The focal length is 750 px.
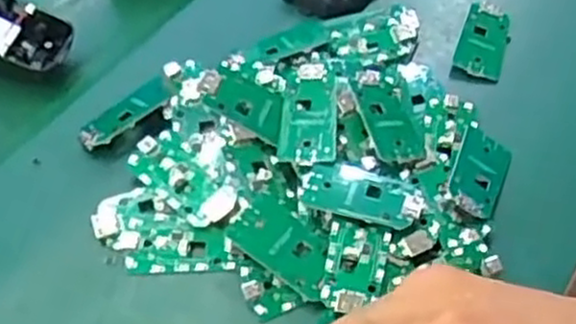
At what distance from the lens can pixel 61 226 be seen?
1.335 feet

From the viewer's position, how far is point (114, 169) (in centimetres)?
43.0

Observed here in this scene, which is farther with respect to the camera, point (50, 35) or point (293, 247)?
point (50, 35)

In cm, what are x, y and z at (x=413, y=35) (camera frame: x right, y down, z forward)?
(8.0, -7.9, 47.0)

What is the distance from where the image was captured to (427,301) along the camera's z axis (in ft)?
0.746

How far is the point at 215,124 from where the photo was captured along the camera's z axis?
0.423m

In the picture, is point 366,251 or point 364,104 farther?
point 364,104

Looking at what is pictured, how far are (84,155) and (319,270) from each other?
0.491 feet

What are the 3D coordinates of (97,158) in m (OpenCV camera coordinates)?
(-0.104, -0.001, 0.436)

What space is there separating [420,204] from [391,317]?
0.573 feet

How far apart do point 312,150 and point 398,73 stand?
0.084 meters

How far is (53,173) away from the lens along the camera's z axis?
42.9cm

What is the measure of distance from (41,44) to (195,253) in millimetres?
177

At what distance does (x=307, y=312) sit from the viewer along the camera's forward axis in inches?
14.83

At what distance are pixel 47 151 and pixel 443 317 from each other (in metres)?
0.291

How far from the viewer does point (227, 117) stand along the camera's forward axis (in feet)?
1.379

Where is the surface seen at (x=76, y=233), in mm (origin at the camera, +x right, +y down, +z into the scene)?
(-108, 38, 406)

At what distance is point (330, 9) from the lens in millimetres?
491

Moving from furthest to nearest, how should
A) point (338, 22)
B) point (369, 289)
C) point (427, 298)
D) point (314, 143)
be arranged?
point (338, 22) > point (314, 143) > point (369, 289) > point (427, 298)

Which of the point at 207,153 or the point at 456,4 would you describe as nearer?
the point at 207,153

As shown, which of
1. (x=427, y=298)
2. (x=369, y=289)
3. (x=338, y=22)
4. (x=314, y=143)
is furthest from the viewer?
(x=338, y=22)

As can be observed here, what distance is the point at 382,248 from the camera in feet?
1.272

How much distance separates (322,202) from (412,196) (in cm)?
5.0
